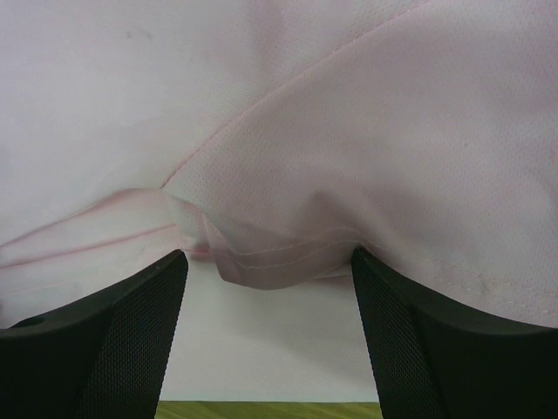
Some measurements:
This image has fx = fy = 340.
**Question:** What is the fingertip distance to the pink cloth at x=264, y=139? Roughly is fine.
**Answer:** 2 in from the fingertips.

